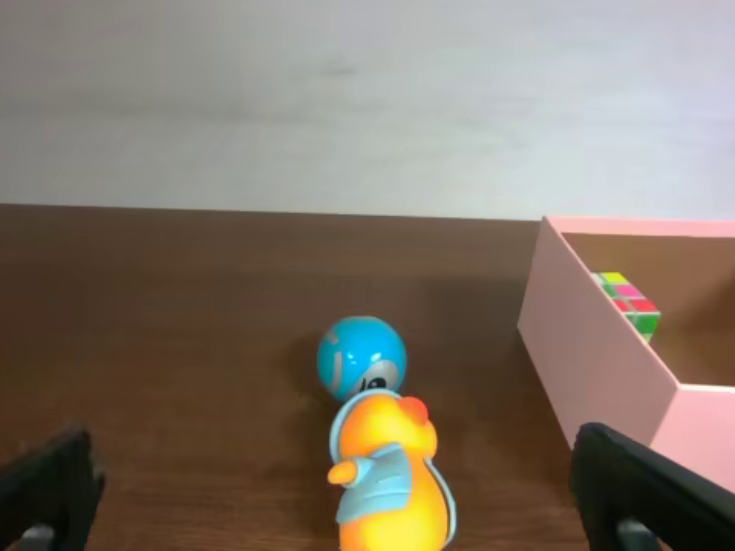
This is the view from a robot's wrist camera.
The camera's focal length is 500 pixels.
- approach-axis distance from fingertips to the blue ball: 19.1 cm
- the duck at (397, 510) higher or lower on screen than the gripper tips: lower
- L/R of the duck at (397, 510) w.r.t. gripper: right
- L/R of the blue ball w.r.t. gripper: right
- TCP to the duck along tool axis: 8.2 cm
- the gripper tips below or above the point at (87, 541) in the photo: above
